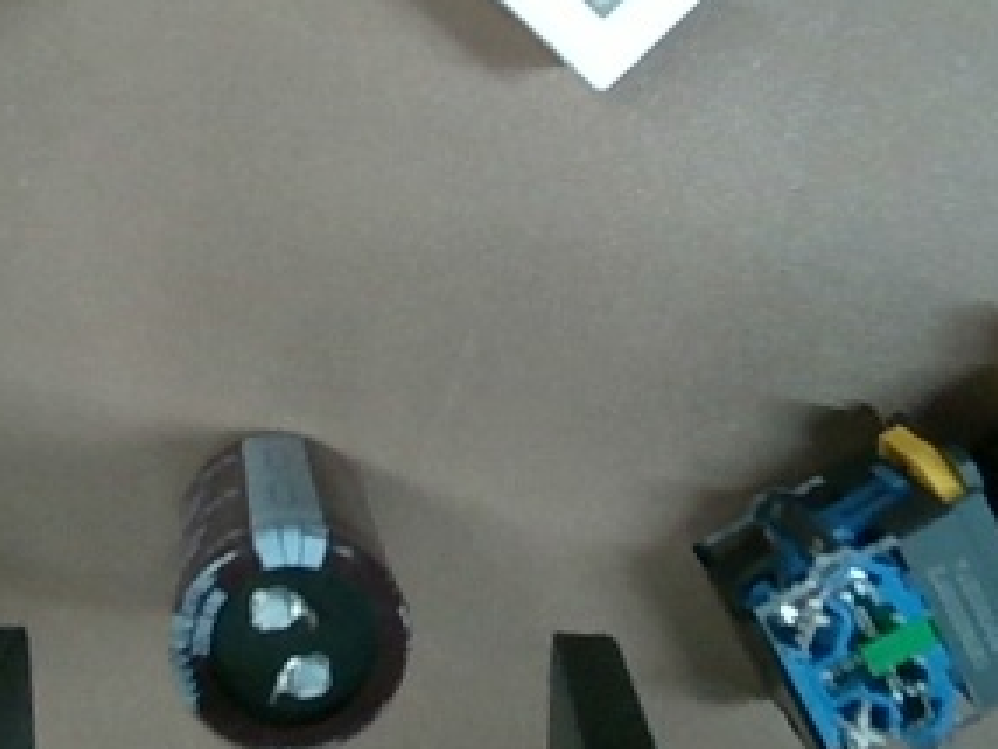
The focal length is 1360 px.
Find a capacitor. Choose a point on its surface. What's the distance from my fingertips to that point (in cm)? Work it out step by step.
Where the fingertips would meet: at (286, 745), depth: about 16.4 cm
Capacitor: at (285, 610), depth: about 16.6 cm
Forward = object depth - fingertip depth = 16.6 - 16.4 = 0.2 cm
Right of the fingertips: about 0.0 cm
Down from the fingertips: about -1.6 cm
Total distance = sqrt(forward^2 + right^2 + down^2) = sqrt(0.2^2 + 0.0^2 + (-1.6)^2) = 1.6 cm
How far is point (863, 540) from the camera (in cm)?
20.0
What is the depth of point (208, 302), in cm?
20.8
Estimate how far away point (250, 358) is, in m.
0.210
